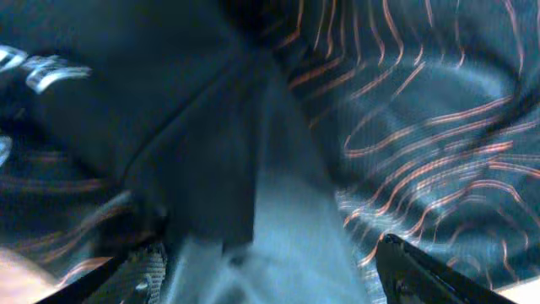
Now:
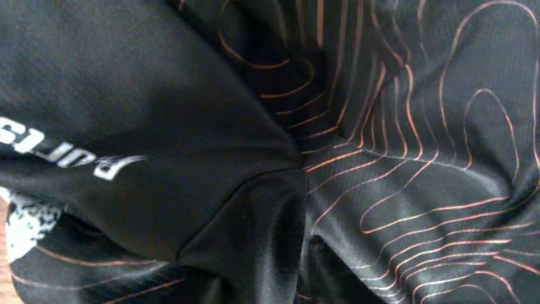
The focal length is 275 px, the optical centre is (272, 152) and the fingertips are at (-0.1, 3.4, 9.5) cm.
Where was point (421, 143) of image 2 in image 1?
[402, 44]
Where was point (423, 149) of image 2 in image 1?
[405, 50]
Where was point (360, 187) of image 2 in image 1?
[342, 108]
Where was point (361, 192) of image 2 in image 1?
[343, 114]
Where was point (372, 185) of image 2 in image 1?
[355, 103]
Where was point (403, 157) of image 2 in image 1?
[381, 61]
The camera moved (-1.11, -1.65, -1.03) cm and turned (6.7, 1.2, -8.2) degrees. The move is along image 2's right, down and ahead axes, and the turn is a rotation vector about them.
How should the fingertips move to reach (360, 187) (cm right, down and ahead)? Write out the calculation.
Same point in image 1: (342, 108)
Lens distortion: small
Without the rotation = (342, 108) rotated by (-6.7, -1.2, 8.2) degrees = (338, 150)
Parallax in y = 150 - 187 = -37 px
Pixels from centre = 150 - 152 = -2 px
Depth = (focal length * move down - pixels from centre * move ahead) / parallax = (275 * (-1.65) - (-2) * (-1.03)) / (-37) = (-453.75 - 2.06) / (-37) = -455.81 / (-37) = 12.3 cm
Right of the camera = (x - centre x) * depth / focal length = (360 - 272) * 12.3 / 275 = 3.9 cm
Down from the camera = (y - centre y) * depth / focal length = (187 - 152) * 12.3 / 275 = 1.6 cm
Offset = (right, down, depth) - fingertips = (3.9, 1.6, 12.3) - (-0.1, 3.4, 9.5) = (4.0, -1.8, 2.8) cm
Between the fingers? no
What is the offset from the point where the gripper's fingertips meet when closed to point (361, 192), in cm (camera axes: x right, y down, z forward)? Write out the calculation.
Same point in image 1: (343, 114)
Lens distortion: small
Without the rotation = (343, 114) rotated by (-6.7, -1.2, 8.2) degrees = (339, 156)
Parallax in y = 156 - 192 = -36 px
Pixels from centre = 156 - 152 = 4 px
Depth = (focal length * move down - pixels from centre * move ahead) / parallax = (275 * (-1.65) - 4 * (-1.03)) / (-36) = (-453.75 - (-4.12)) / (-36) = -449.63 / (-36) = 12.5 cm
Right of the camera = (x - centre x) * depth / focal length = (361 - 272) * 12.5 / 275 = 4.0 cm
Down from the camera = (y - centre y) * depth / focal length = (192 - 152) * 12.5 / 275 = 1.8 cm
Offset = (right, down, depth) - fingertips = (4.0, 1.8, 12.5) - (-0.1, 3.4, 9.5) = (4.1, -1.6, 3.0) cm
Between the fingers? no
